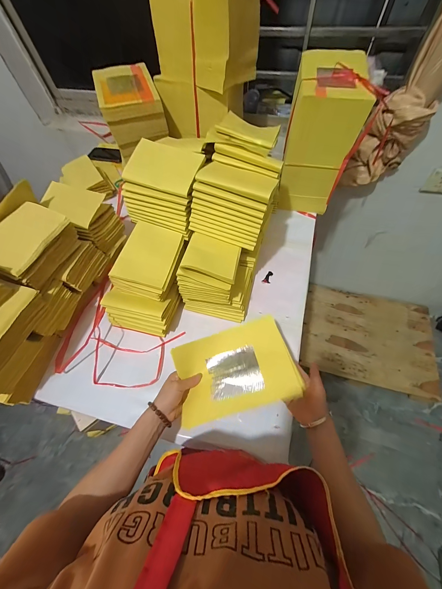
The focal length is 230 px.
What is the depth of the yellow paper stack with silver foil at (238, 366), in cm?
46.7
